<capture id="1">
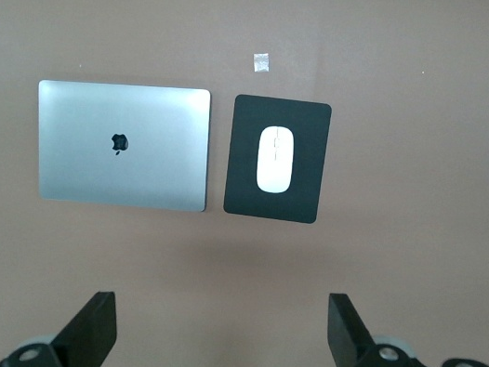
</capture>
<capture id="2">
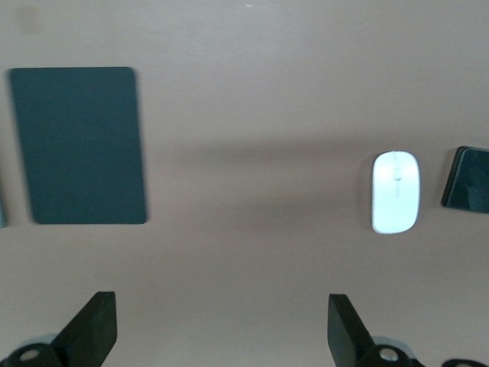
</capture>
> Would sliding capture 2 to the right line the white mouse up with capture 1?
no
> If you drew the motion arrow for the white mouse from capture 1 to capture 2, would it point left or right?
right
